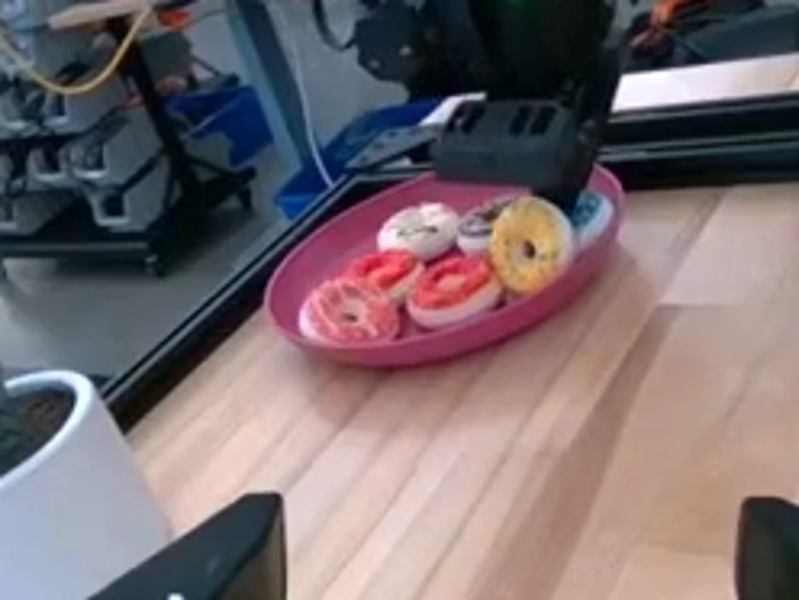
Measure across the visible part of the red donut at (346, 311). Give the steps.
Physical size ≈ 4.8 cm
Edges: (301, 311), (397, 311)
Apparent size = 397 − 301 = 96 px
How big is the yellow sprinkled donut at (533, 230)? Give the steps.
Physical size ≈ 4.3 cm
Edges: (493, 268), (568, 218)
Apparent size = √((568 − 493)² + (268 − 218)²) = 90 px
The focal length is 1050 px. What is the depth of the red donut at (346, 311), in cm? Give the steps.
Depth = focal length × physical size / apparent size = 1050 × 4.8 / 96 = 52.5 cm
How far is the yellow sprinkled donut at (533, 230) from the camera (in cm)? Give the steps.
Depth = focal length × physical size / apparent size = 1050 × 4.3 / 90 = 50.2 cm
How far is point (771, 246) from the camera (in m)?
0.500
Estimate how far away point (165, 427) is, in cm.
54.3
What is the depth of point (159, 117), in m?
3.324
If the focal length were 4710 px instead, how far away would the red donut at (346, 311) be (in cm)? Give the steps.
Depth = focal length × physical size / apparent size = 4710 × 4.8 / 96 = 235.5 cm
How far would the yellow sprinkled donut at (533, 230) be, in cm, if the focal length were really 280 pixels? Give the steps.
Depth = focal length × physical size / apparent size = 280 × 4.3 / 90 = 13.4 cm
